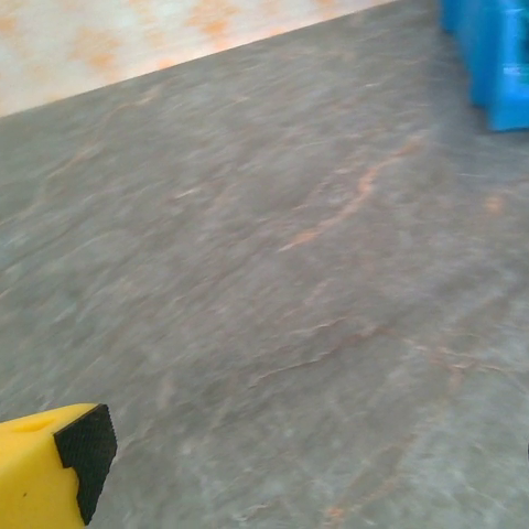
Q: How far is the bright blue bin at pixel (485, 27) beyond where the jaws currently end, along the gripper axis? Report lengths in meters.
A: Close to 0.365 m.
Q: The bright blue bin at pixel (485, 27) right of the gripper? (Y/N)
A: Y
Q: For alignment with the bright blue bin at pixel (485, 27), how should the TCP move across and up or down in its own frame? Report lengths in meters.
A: You'd move 0.141 m right and 0.096 m up.
